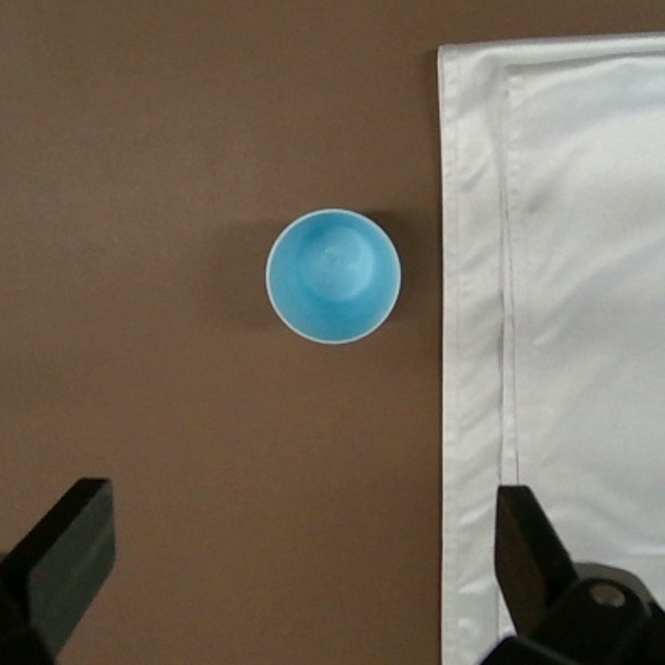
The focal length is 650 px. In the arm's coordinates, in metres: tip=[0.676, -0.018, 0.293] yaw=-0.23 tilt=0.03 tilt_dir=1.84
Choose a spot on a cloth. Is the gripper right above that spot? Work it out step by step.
Cloth: at (662, 197)
Going straight down, the gripper lands at: (338, 330)
Gap right in the picture: about 0.223 m
Gap up in the picture: about 0.088 m
Picture right, in the arm's axes = (cos(yaw), sin(yaw)) = (cos(-0.23), sin(-0.23)) = (0.974, -0.228)
Picture up, in the arm's axes = (-sin(yaw), cos(yaw)) = (0.228, 0.974)
Move = gap right * picture right + gap up * picture up = 0.223 * (0.974, -0.228) + 0.088 * (0.228, 0.974) = (0.237, 0.035) m
New position = tip + move = (0.676, -0.018) + (0.237, 0.035) = (0.913, 0.017) m
Length of the move = sqrt(0.237^2 + 0.035^2) = 0.240 m
Lined up (within 0.02 m)? 0.240 >= 0.02, so no
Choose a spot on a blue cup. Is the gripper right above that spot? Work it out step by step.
Blue cup: at (332, 261)
Going straight down, the gripper lands at: (338, 330)
Gap right in the picture: about -0.003 m
Gap up in the picture: about 0.048 m
Picture right, in the arm's axes = (cos(yaw), sin(yaw)) = (cos(-0.23), sin(-0.23)) = (0.974, -0.228)
Picture up, in the arm's axes = (-sin(yaw), cos(yaw)) = (0.228, 0.974)
Move = gap right * picture right + gap up * picture up = -0.003 * (0.974, -0.228) + 0.048 * (0.228, 0.974) = (0.008, 0.047) m
New position = tip + move = (0.676, -0.018) + (0.008, 0.047) = (0.684, 0.029) m
Length of the move = sqrt(0.008^2 + 0.047^2) = 0.048 m
Lined up (within 0.02 m)? 0.048 >= 0.02, so no
